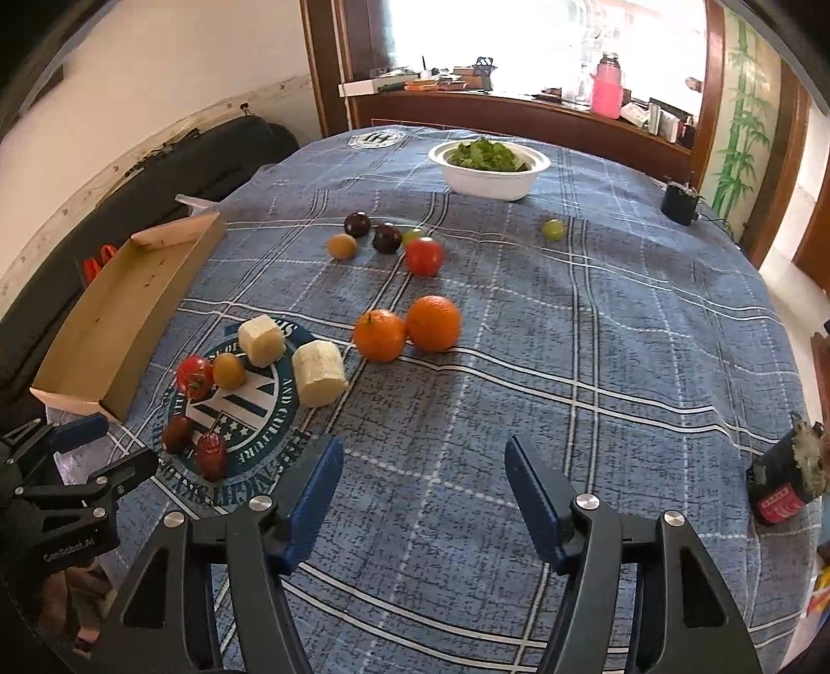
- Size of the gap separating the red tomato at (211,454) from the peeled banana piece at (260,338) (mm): 57 mm
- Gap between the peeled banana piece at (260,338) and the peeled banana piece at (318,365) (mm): 34 mm
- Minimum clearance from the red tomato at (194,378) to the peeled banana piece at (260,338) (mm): 26 mm
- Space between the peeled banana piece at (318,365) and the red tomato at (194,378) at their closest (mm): 73 mm
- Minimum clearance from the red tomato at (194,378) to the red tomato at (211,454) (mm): 39 mm
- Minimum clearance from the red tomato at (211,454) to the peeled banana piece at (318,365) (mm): 58 mm
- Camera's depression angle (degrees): 48 degrees
